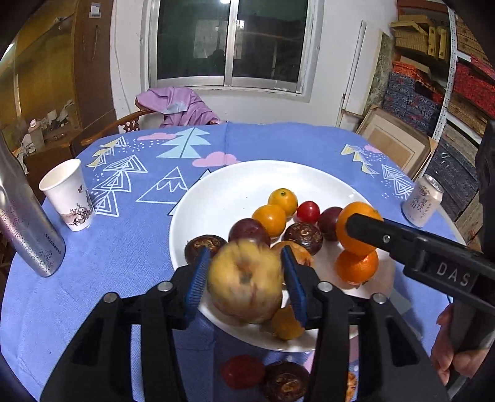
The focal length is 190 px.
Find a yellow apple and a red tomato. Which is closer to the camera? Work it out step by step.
Yellow apple: pixel (246, 278), depth ~ 10.6 cm
Red tomato: pixel (308, 212), depth ~ 21.4 cm
Comparison: 10.6 < 21.4
Answer: yellow apple
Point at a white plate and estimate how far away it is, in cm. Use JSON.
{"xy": [232, 192], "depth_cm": 25.6}
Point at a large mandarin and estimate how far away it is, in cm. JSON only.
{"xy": [350, 236], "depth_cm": 12.5}
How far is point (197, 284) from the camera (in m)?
0.085
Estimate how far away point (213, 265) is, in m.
0.118
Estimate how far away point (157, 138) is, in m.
0.386
